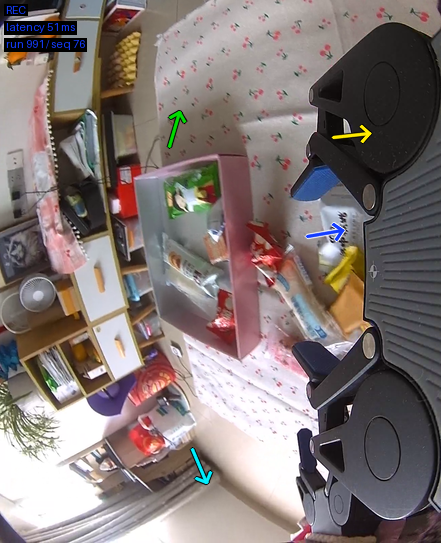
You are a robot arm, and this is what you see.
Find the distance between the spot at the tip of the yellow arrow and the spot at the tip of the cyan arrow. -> They're about 275.0 centimetres apart.
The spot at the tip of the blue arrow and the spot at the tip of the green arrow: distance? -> The distance is about 27.8 centimetres.
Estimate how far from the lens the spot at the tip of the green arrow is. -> Approximately 30.7 centimetres.
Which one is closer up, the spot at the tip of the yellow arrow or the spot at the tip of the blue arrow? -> It's the spot at the tip of the yellow arrow.
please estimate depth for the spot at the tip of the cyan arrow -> Depth: 181.2 centimetres.
